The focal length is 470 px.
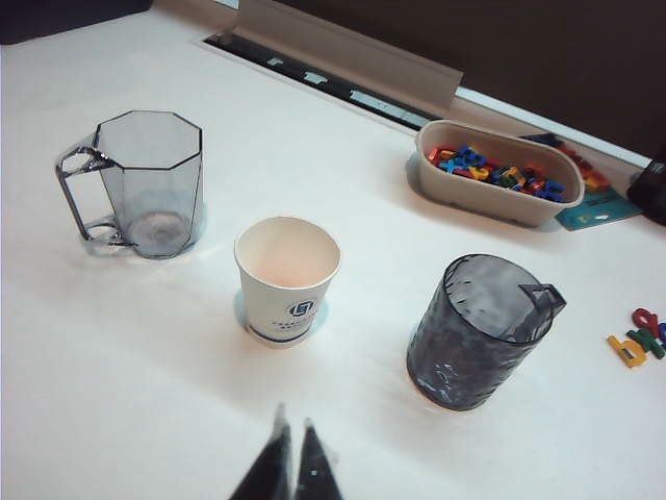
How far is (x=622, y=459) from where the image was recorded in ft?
1.172

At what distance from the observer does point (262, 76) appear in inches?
26.16

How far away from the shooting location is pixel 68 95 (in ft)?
1.816

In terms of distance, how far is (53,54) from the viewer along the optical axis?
1.996 feet

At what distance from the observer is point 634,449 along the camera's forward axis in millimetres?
365

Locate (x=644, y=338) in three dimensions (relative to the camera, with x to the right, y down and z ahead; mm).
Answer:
(283, 83, 440)

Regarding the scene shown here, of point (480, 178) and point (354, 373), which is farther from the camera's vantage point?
point (480, 178)

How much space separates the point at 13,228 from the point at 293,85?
1.293 feet

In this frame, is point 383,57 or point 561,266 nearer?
point 561,266

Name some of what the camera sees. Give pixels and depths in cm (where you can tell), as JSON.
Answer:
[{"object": "dark tumbler", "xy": [475, 331], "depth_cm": 29.8}, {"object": "paper cup", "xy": [288, 280]}]

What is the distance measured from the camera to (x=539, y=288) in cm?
34.1

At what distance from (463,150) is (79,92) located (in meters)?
0.459

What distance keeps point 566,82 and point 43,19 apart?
695 millimetres

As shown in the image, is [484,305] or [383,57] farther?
[383,57]

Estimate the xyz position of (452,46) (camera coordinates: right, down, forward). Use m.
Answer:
(0.160, -0.285, 0.671)

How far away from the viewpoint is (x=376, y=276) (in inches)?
17.41

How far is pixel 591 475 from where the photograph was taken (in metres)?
0.345

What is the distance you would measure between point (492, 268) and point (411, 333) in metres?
0.094
